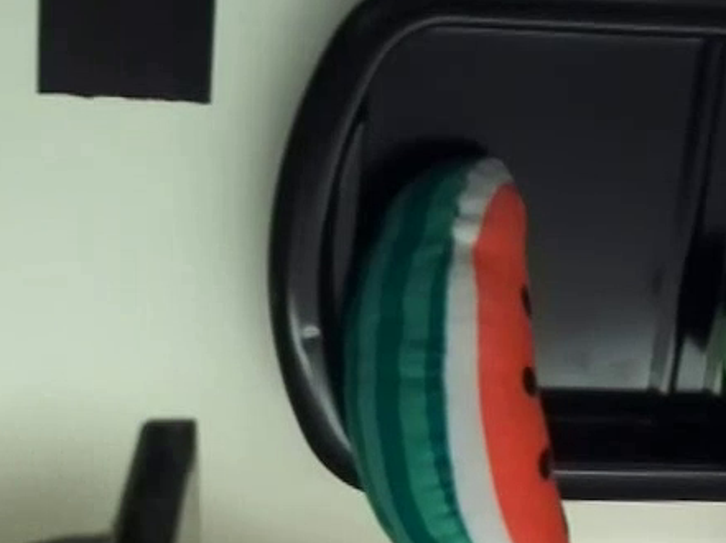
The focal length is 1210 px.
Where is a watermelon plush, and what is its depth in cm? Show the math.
Location: (443, 397)
Endpoints: (346, 417), (537, 391)
Apparent size = √((537 − 346)² + (417 − 391)²) = 193 px
Physical size ≈ 5.1 cm
Distance from the camera = focal length × physical size / apparent size = 1210 × 5.1 / 193 = 32.0 cm
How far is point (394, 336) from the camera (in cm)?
31.5
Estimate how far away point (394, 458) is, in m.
0.313
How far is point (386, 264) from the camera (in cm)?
32.6
